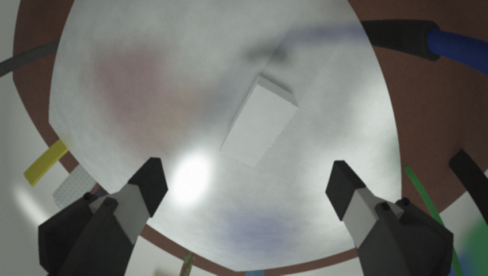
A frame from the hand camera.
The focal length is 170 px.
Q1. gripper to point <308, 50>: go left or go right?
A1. Point <308, 50>? right.

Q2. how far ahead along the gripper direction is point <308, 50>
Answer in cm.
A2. About 21.3 cm.

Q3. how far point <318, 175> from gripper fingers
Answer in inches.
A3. Distance is 14.1 in.

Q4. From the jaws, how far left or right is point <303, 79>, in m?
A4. For point <303, 79>: 0.098 m right.

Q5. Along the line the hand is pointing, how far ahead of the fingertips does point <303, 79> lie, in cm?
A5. 22.3 cm forward.

